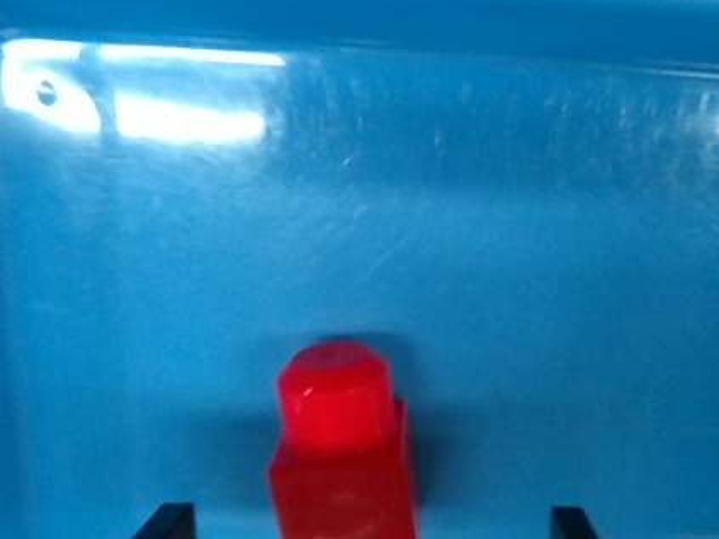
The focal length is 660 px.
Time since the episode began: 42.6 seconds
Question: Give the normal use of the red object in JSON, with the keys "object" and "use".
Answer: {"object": "red toy block", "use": "building things by stacking and connecting"}

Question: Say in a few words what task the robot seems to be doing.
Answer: Picking up a toy block

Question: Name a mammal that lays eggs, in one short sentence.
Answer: The platypus is a mammal that lays eggs.

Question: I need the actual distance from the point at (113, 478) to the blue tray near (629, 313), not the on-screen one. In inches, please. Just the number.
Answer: 5.8

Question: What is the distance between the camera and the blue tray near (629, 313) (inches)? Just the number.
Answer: 6.4

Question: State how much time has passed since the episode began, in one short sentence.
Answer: 42.6 seconds have passed since the episode began.

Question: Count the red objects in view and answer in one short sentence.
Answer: There is one red object in view.

